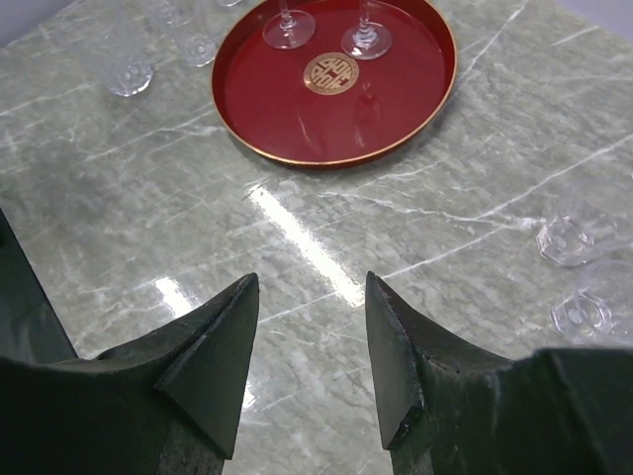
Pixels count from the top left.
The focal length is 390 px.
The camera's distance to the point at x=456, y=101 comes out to 45.8 cm.
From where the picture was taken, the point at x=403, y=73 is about 47.9 cm away.
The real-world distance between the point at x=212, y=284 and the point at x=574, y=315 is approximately 35.1 cm.
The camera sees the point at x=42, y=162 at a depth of 50.8 cm.
